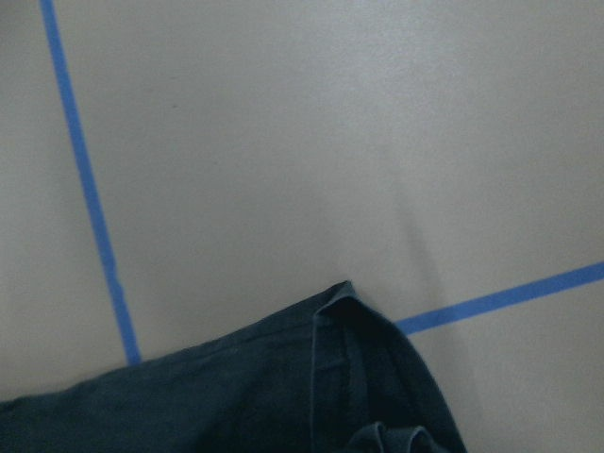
> Could you tell me how far apart point column 235, row 430 and point column 81, row 301 really are in inches? Tell me briefly.
Approximately 5.2 inches.
> As seen in the photo, which lies farther from the camera: point column 222, row 77 or point column 589, row 392? Tell me briefly.
Point column 222, row 77 is the more distant one.
> With point column 235, row 430 as zero, what's the depth of point column 75, row 172 in inches? Tell me briefly.
1.7 inches more distance.
> Checking: how far is point column 89, row 42 from point column 75, row 172 in inches? Tell me briefly.
3.7 inches or so.
> Check whether the distance from the camera to point column 89, row 42 exceeds 30 inches. Write 1 for yes and 0 for no.
0
> Point column 81, row 301: more than 7 inches from the lens or not? Write 1 for yes and 0 for no.
1
> What's the depth to point column 237, row 225 in inches? Tell me briefly.
Roughly 11.2 inches.
